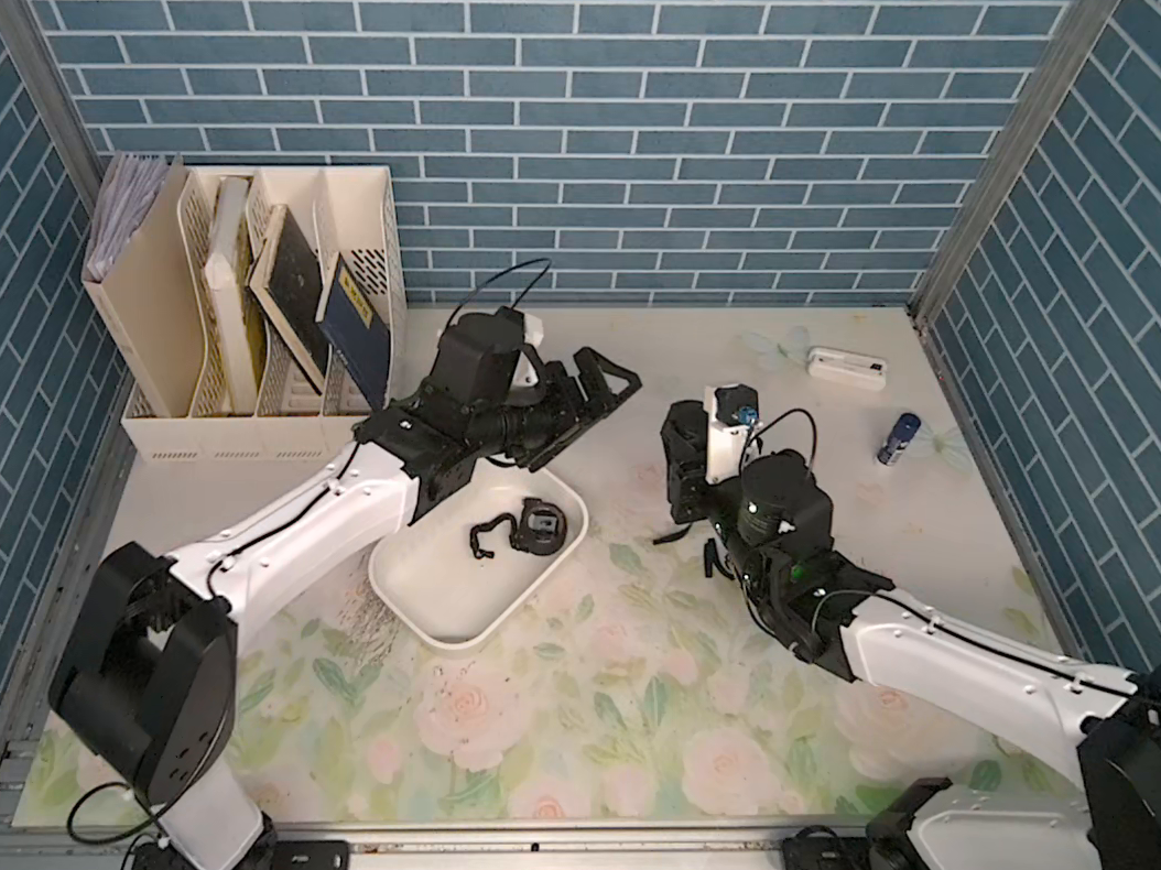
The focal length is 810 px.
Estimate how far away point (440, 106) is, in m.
1.01
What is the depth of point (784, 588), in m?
0.66
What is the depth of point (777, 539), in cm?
64.9
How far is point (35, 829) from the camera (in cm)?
79.2
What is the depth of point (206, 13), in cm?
92.1
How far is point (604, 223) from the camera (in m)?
1.15
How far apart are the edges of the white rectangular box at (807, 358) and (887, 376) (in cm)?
11.5
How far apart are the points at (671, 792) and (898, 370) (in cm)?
68.1
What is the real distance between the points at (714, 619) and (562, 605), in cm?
17.4
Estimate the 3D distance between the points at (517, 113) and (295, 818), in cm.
83.0
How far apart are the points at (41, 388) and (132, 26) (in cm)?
44.1
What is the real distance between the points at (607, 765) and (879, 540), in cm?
44.9
